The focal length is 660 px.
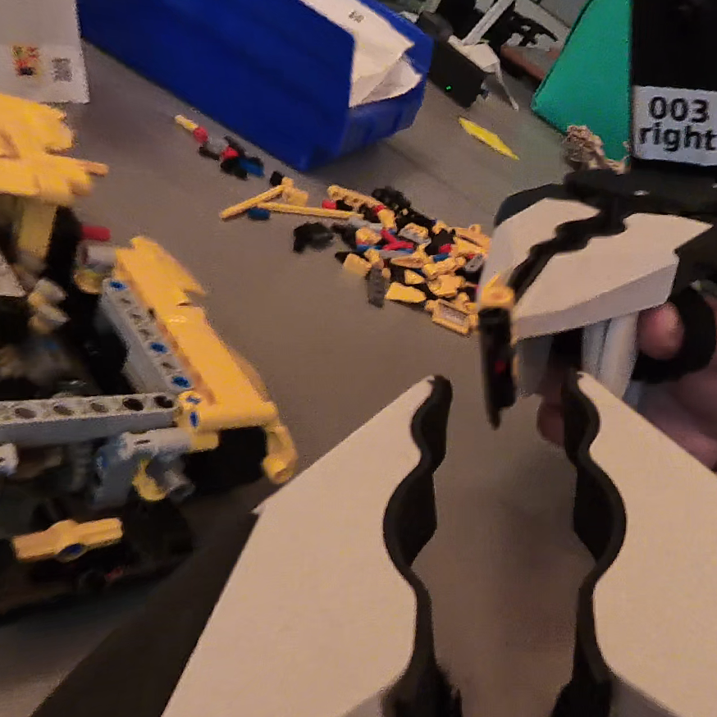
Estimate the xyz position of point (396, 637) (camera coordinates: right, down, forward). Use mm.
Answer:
(5, 32, 73)

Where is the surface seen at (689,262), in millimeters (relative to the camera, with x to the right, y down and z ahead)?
(100, -30, 187)

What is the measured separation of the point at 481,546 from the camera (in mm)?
272

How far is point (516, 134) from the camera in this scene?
1.090 metres

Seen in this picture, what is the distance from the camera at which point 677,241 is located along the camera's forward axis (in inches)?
7.58

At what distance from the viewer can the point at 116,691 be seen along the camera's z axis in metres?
0.073

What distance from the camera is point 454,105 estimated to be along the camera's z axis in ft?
3.352

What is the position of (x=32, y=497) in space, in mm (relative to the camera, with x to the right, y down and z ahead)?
(-91, 43, 217)

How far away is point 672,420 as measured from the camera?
27.8 centimetres

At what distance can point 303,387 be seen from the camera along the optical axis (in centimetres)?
31.7

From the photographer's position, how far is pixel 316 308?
1.241ft

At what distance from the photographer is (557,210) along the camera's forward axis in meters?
0.232
